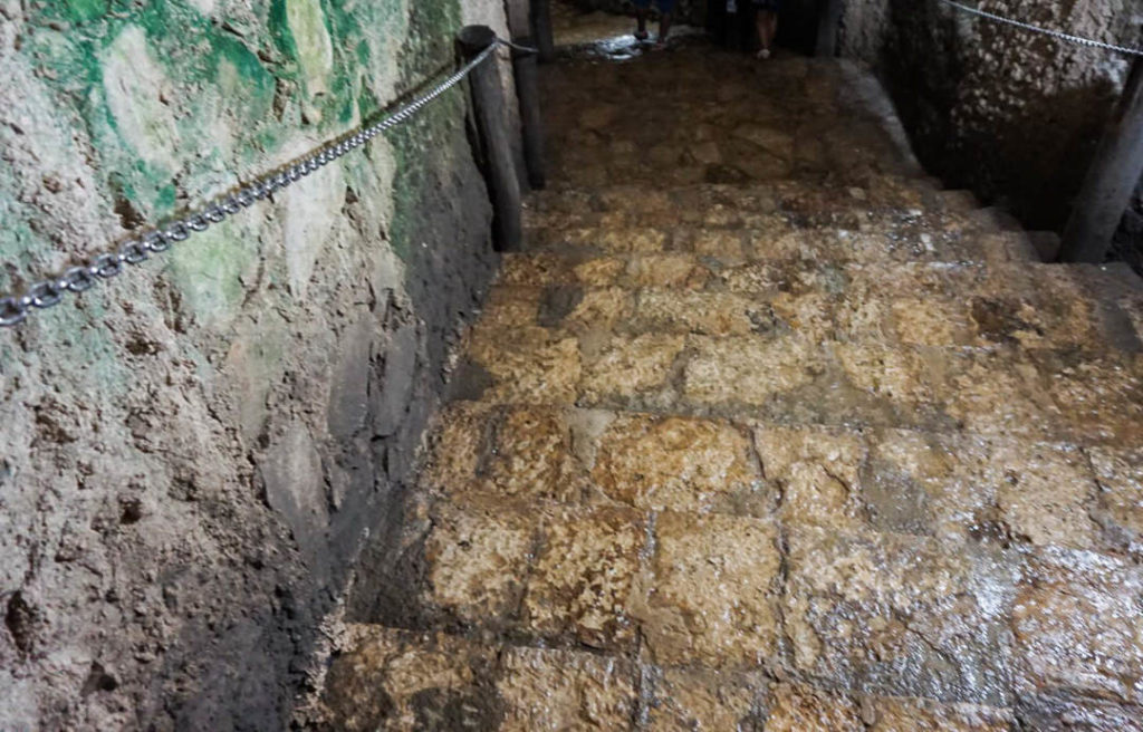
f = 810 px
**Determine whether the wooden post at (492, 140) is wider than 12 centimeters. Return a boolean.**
False

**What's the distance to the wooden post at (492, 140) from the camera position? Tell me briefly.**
Relative to the camera, the wooden post at (492, 140) sits at a depth of 283 centimeters.

